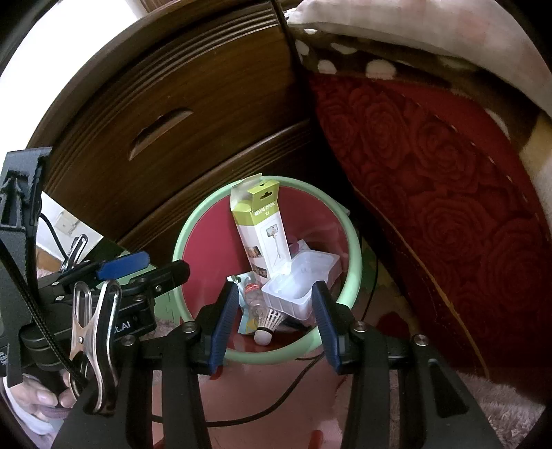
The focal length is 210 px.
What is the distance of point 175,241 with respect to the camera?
35.5 centimetres

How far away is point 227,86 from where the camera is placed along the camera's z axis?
0.657ft

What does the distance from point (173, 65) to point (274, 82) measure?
12.5 cm

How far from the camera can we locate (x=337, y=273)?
0.976 feet

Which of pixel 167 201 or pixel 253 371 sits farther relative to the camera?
pixel 253 371

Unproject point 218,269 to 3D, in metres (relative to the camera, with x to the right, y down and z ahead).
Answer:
(-0.100, 0.066, 0.353)

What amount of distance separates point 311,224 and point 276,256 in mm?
77

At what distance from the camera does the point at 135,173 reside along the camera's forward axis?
22.8 centimetres

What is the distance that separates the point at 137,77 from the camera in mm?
140

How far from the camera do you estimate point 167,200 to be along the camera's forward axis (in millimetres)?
289

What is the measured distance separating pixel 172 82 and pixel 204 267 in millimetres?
269

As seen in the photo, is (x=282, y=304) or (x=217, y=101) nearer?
(x=217, y=101)

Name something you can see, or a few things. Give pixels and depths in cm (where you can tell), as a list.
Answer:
- box (263, 231): 27.3 cm
- red rose-patterned blanket (431, 172): 14.0 cm
- shuttlecock (267, 326): 30.7 cm
- black cable (288, 392)

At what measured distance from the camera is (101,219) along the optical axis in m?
0.25

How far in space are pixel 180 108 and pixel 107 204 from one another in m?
0.17

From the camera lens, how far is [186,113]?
0.20m

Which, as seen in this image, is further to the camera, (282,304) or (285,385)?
(285,385)

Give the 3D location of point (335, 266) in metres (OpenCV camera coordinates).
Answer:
(0.084, 0.051, 0.295)
